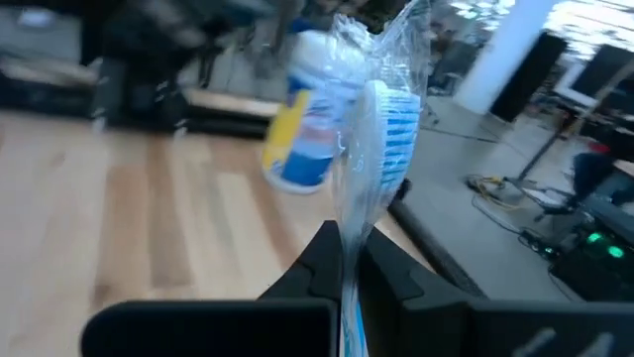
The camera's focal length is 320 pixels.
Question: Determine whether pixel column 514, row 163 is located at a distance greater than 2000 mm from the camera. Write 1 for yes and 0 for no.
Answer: 1

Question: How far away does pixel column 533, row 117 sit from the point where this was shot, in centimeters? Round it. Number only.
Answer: 543

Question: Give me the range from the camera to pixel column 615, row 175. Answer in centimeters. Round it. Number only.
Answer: 229

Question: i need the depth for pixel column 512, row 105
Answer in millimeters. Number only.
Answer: 5647

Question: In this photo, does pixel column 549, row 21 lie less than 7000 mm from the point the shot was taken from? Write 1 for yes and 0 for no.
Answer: 1

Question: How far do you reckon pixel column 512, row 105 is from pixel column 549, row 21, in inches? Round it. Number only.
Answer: 53

